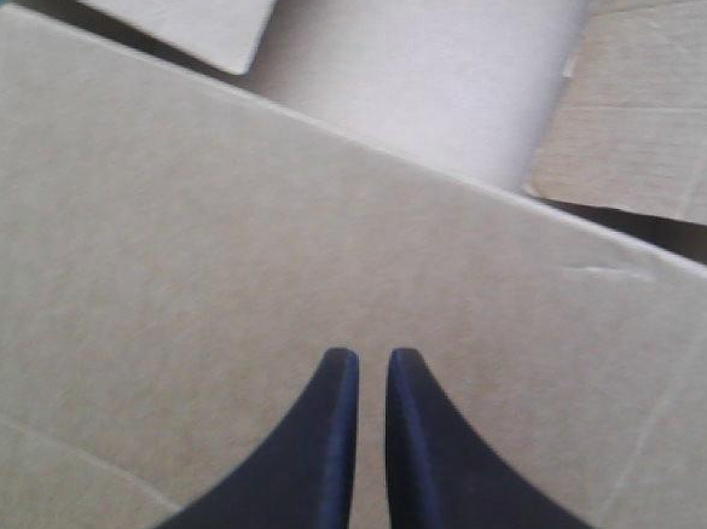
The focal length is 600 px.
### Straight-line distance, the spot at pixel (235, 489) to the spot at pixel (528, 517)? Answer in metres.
I get 0.034 metres.

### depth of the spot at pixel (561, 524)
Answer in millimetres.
It's roughly 66 millimetres from the lens.

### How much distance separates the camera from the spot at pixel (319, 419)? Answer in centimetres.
The depth is 9.1 centimetres.

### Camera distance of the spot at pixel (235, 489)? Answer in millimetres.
That's 73 millimetres.

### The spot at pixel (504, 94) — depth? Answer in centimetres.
That's 28.8 centimetres.

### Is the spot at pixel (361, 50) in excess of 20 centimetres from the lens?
Yes

